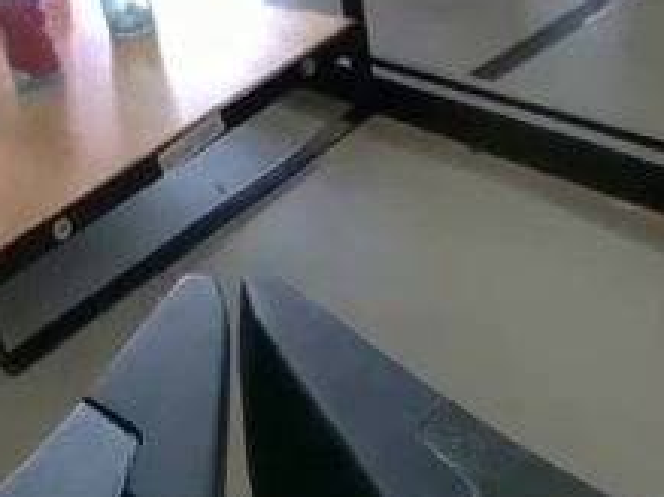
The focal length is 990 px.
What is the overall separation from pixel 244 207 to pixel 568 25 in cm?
203.1

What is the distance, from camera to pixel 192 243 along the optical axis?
0.383 meters

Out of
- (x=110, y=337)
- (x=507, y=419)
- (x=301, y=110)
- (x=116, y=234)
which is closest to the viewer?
(x=507, y=419)

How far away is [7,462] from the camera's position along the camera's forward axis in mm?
300

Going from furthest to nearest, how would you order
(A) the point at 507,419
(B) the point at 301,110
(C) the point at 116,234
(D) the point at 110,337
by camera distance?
(B) the point at 301,110 > (C) the point at 116,234 > (D) the point at 110,337 > (A) the point at 507,419

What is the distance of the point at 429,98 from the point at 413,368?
14.2cm

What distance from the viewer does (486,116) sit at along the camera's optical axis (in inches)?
15.72

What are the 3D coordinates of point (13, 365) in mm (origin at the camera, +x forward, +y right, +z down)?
(335, -111, 41)

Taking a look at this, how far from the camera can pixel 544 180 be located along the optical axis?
38.5 cm

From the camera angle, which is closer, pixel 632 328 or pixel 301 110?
pixel 632 328

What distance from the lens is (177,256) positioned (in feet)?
1.244

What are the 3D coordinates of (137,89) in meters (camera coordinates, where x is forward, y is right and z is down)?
(0.396, -0.080, -0.065)

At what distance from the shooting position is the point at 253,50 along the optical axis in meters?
0.412

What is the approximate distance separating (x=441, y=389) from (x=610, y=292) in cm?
6.7

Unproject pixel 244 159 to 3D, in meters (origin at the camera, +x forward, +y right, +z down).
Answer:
(0.427, -0.039, -0.039)

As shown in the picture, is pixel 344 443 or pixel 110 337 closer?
pixel 344 443

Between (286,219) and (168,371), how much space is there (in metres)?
0.308

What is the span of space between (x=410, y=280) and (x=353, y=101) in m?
0.120

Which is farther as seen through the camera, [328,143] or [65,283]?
[328,143]

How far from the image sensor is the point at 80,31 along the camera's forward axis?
0.459 m

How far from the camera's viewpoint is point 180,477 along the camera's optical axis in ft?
0.213

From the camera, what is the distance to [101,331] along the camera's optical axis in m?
0.346
